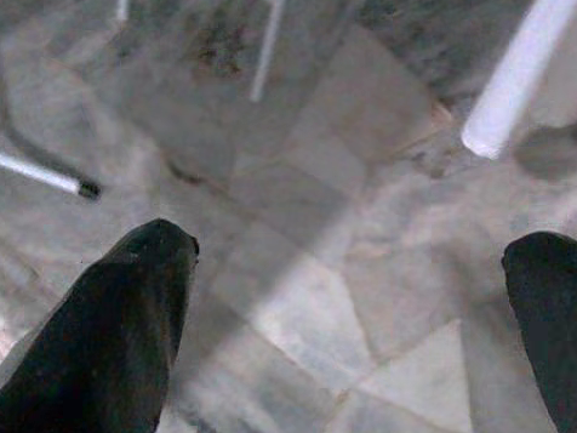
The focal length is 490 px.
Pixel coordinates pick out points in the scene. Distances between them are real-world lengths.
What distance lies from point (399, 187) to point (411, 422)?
38.7 cm

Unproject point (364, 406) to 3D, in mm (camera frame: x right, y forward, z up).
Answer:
(109, 689, -274)

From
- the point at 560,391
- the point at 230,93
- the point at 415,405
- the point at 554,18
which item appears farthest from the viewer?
the point at 230,93

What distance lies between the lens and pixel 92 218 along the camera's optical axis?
34.09 inches

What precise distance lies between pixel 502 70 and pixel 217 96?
56.6 centimetres

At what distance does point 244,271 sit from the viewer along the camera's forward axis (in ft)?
2.65

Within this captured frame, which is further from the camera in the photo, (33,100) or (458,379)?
(33,100)

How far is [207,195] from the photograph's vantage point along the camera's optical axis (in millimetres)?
872

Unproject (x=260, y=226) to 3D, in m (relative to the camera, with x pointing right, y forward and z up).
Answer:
(-0.048, 0.841, -0.017)

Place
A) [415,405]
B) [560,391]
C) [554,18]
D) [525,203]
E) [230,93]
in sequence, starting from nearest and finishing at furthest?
[560,391] < [554,18] < [415,405] < [525,203] < [230,93]

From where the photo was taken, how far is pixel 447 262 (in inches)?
30.84

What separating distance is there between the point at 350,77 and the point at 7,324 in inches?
29.30

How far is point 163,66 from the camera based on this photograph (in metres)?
1.03

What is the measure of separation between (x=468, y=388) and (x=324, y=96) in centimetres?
58.5

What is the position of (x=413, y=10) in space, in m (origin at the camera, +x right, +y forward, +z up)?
(0.269, 1.057, 0.440)

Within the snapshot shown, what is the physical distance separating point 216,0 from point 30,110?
456 mm

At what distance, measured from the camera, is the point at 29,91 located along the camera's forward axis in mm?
1020

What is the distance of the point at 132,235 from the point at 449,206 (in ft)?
2.62

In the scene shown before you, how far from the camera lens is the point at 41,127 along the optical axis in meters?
0.97

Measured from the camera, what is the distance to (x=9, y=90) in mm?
1024

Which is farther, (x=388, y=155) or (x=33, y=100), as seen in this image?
(x=33, y=100)

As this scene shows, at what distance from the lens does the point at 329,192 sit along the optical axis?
861 millimetres

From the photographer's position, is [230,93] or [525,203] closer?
[525,203]
